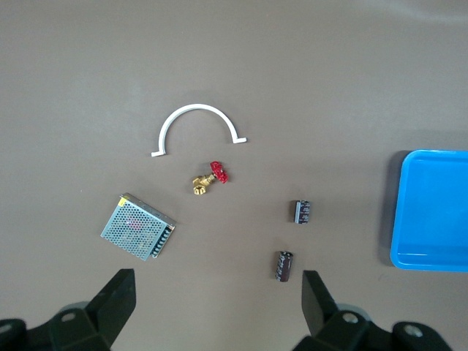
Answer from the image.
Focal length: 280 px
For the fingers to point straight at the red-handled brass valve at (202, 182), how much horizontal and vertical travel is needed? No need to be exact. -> Left: 6cm and up: 2cm
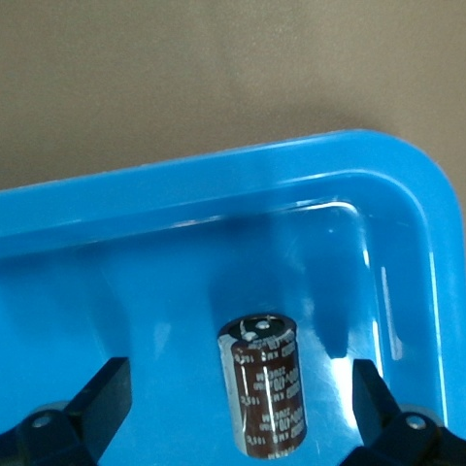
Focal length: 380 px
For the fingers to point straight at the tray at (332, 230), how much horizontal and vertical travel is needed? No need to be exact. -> Right: 4cm and up: 7cm
